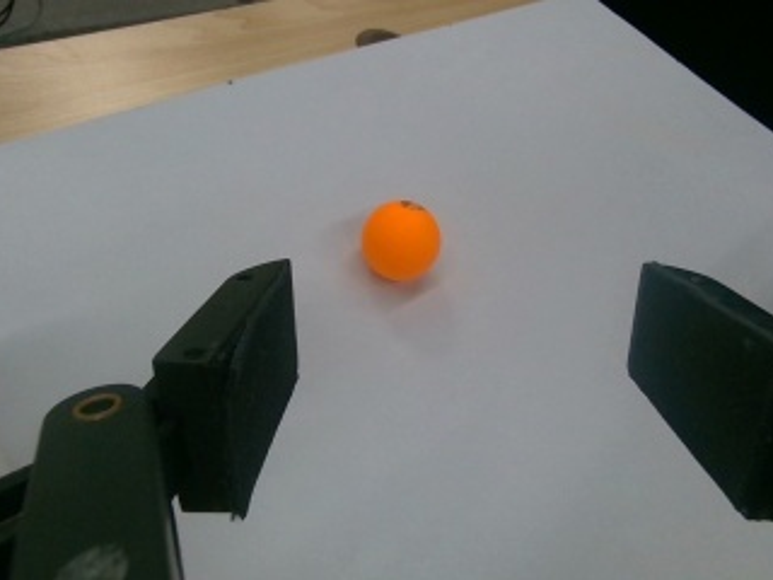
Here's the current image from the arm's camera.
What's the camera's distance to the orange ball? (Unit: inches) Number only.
9.9
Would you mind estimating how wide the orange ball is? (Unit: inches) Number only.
1.5
